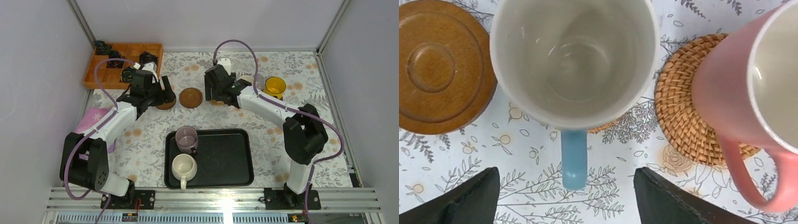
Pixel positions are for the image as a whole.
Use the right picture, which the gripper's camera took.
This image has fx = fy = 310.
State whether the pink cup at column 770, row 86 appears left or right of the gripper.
I'd say right.
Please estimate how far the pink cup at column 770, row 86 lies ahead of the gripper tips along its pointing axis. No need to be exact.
Around 10 centimetres forward.
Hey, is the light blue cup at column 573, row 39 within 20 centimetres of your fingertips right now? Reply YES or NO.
YES
